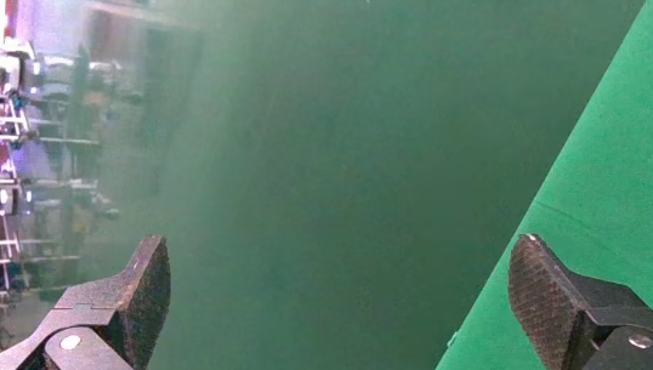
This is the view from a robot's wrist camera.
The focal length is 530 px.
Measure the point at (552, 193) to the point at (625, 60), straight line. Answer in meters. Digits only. 0.088
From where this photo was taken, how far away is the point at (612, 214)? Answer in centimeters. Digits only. 31.9
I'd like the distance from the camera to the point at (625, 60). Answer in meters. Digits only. 0.315
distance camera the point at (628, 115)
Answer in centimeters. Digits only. 31.3
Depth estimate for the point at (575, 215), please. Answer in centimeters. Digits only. 33.6
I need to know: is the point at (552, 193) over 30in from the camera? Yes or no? No.
